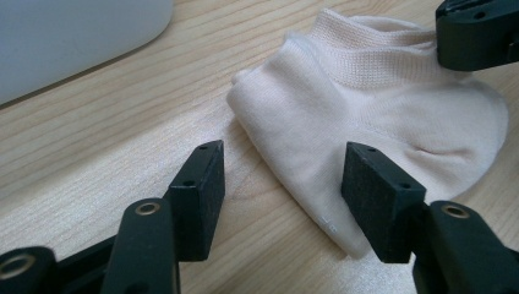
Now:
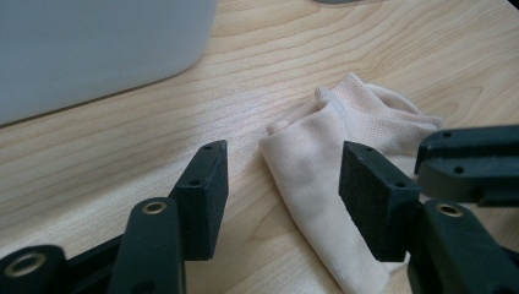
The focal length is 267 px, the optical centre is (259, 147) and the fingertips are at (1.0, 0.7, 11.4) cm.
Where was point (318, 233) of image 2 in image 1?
[303, 187]
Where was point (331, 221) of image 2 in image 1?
[316, 171]
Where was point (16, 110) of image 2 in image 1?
out of view
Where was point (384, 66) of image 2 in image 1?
[387, 1]
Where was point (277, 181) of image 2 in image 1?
[250, 137]
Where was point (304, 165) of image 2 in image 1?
[274, 114]
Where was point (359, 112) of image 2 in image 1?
[339, 48]
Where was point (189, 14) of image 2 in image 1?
out of view
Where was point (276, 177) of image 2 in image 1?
[248, 132]
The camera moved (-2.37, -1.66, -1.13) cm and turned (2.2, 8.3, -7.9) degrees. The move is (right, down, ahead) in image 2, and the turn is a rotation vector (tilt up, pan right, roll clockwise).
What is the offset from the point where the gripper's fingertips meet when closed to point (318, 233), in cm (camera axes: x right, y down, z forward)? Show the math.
Same point in image 1: (303, 187)
Lens distortion: small
Corrected for the turn = (303, 187) rotated by (-2.2, -8.3, 7.9) degrees = (258, 200)
Disparity in x = 258 - 318 = -60 px
Pixels from centre = 258 - 259 = -1 px
Depth = (focal length * move right - pixels from centre * move ahead) / disparity = (267 * (-2.37) - (-1) * (-1.13)) / (-60) = (-632.79 - 1.13) / (-60) = -633.92 / (-60) = 10.6 cm
Right of the camera = (x - centre x) * depth / focal length = (318 - 259) * 10.6 / 267 = 2.3 cm
Down from the camera = (y - centre y) * depth / focal length = (233 - 147) * 10.6 / 267 = 3.4 cm
Offset = (right, down, depth) - fingertips = (2.3, 3.4, 10.6) - (1.0, 0.7, 11.4) = (1.3, 2.7, -0.8) cm
Is that point where the fingertips would close? no
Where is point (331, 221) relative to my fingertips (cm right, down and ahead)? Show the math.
Same point in image 1: (316, 171)
Lens distortion: small
Corrected for the turn = (316, 171) rotated by (-2.2, -8.3, 7.9) degrees = (272, 186)
Disparity in x = 272 - 331 = -59 px
Pixels from centre = 272 - 259 = 13 px
Depth = (focal length * move right - pixels from centre * move ahead) / disparity = (267 * (-2.37) - 13 * (-1.13)) / (-59) = (-632.79 - (-14.69)) / (-59) = -618.1 / (-59) = 10.5 cm
Right of the camera = (x - centre x) * depth / focal length = (331 - 259) * 10.5 / 267 = 2.8 cm
Down from the camera = (y - centre y) * depth / focal length = (221 - 147) * 10.5 / 267 = 2.9 cm
Offset = (right, down, depth) - fingertips = (2.8, 2.9, 10.5) - (1.0, 0.7, 11.4) = (1.8, 2.2, -0.9) cm
Is that point where the fingertips would close? no
